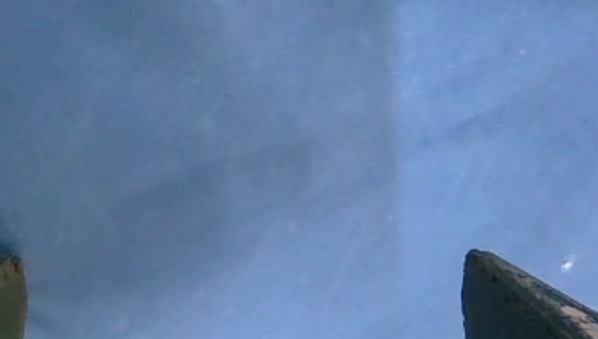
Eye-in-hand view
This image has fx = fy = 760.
Seen from the camera, of pixel (549, 218) and pixel (279, 192) the further one is pixel (549, 218).
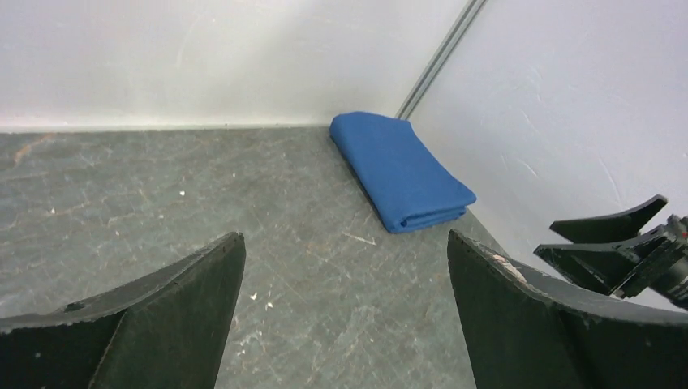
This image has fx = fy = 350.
Seen from the camera, of pixel (202, 327) and pixel (412, 23) the further one is pixel (412, 23).
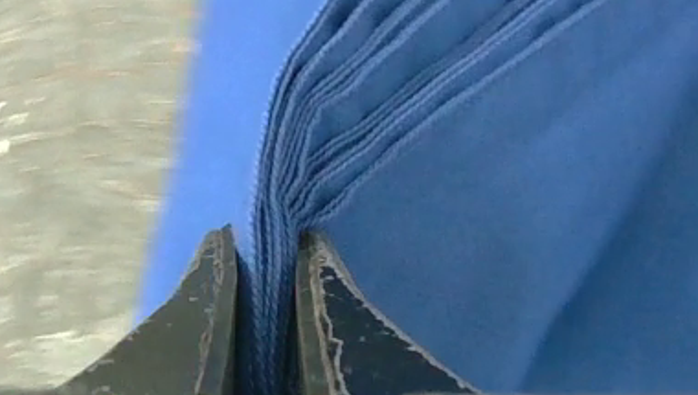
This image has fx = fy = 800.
Seen from the camera, of pixel (318, 344) and pixel (184, 19) the further one is pixel (184, 19).
